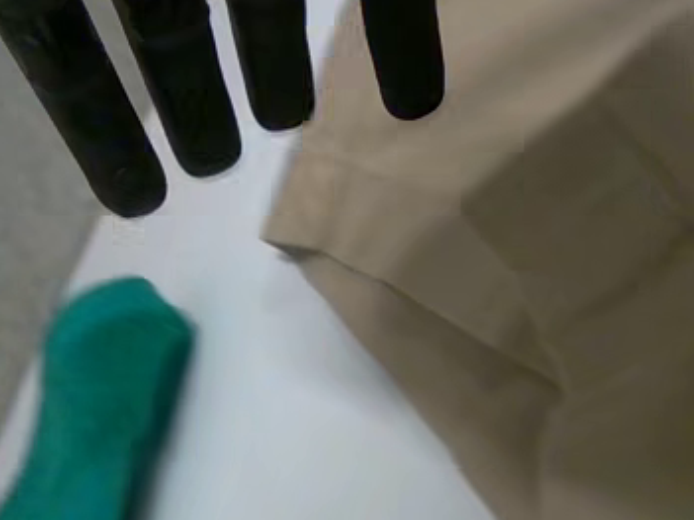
- Depth reading at the spot at pixel x=645, y=246, in inches?
- About 6.6 inches
- Of the two, the spot at pixel x=432, y=412 and the spot at pixel x=222, y=325, which is closest to the camera?
- The spot at pixel x=432, y=412
- Please compare the spot at pixel x=380, y=329 and the spot at pixel x=671, y=127 and say which is nearer to the camera.
- The spot at pixel x=671, y=127
- Depth of the spot at pixel x=483, y=362 from the viewer, in inches?
- About 7.5 inches
- Tell me the distance between the camera and the spot at pixel x=554, y=362. Report lengths in inches.
- About 6.7 inches
